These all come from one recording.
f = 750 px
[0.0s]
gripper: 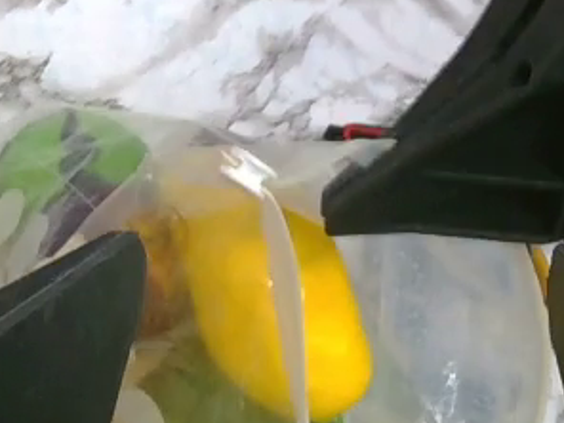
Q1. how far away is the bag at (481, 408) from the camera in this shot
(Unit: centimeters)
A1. 56 centimeters

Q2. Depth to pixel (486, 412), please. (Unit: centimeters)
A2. 56 centimeters

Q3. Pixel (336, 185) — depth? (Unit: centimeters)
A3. 25 centimeters

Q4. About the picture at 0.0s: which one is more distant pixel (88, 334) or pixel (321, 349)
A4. pixel (321, 349)

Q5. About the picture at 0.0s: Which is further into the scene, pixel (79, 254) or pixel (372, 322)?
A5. pixel (372, 322)

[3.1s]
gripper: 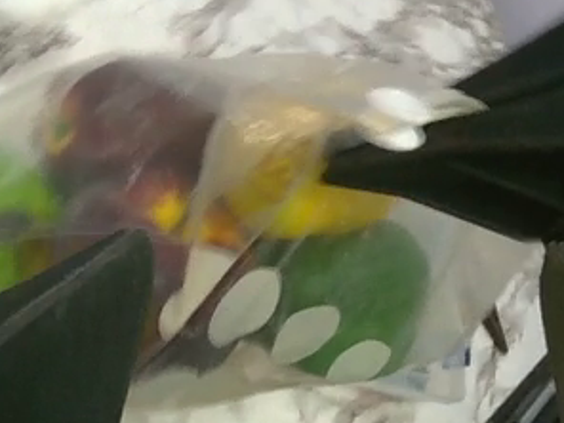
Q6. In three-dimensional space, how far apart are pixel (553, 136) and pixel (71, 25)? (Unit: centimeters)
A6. 34 centimeters

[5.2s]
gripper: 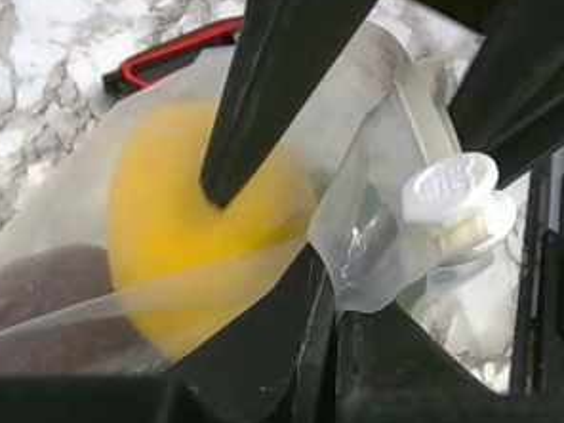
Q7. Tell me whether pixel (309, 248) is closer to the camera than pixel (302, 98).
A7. yes

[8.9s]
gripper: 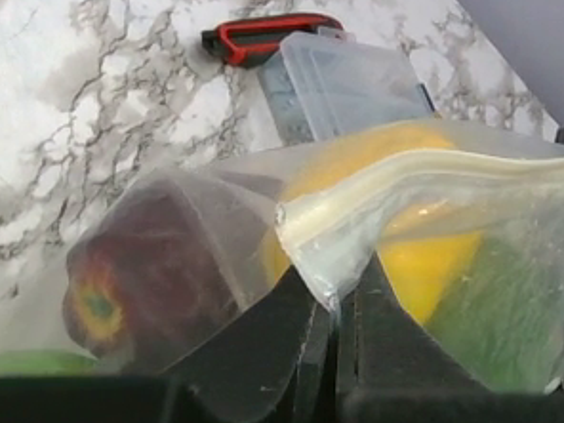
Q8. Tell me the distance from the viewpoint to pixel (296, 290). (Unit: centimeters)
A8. 11 centimeters

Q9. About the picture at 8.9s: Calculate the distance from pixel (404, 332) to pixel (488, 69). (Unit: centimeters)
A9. 76 centimeters

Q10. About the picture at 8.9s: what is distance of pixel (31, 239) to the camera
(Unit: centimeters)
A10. 37 centimeters

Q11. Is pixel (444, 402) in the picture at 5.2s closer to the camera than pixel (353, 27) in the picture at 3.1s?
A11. yes

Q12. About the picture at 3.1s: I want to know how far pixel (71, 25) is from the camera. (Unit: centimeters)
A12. 45 centimeters

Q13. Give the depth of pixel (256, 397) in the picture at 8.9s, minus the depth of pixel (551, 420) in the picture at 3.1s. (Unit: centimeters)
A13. -62 centimeters

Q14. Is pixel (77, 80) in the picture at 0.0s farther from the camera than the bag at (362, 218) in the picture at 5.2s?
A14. yes

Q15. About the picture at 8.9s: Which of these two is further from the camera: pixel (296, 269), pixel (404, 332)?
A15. pixel (296, 269)

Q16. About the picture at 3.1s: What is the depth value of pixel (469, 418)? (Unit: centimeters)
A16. 62 centimeters

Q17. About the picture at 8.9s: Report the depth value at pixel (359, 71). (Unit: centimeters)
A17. 55 centimeters

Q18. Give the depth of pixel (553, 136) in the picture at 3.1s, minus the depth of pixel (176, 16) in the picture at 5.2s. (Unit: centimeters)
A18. -34 centimeters

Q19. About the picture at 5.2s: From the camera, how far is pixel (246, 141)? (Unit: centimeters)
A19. 16 centimeters

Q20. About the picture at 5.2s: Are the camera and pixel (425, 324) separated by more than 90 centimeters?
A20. no

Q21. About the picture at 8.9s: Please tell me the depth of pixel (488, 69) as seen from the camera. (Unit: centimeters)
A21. 80 centimeters

